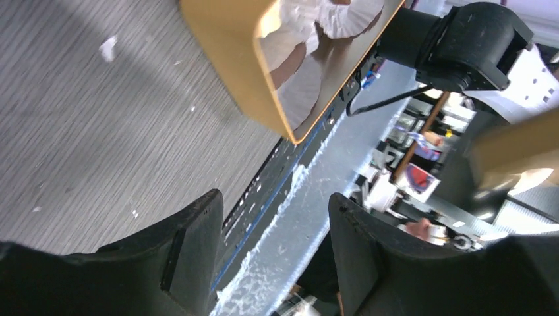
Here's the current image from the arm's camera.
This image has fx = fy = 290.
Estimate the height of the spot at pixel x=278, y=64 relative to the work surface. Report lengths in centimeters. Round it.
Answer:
3
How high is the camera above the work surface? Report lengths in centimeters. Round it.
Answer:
13
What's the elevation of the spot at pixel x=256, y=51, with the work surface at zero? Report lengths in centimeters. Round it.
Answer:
5
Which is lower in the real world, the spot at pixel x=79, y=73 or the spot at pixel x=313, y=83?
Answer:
spot at pixel x=79, y=73
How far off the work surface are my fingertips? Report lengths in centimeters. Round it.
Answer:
8
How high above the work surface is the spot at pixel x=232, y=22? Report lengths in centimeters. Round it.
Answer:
4
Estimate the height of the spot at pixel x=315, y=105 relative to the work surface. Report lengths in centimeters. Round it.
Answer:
4
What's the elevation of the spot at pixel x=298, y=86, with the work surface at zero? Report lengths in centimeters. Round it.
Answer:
2
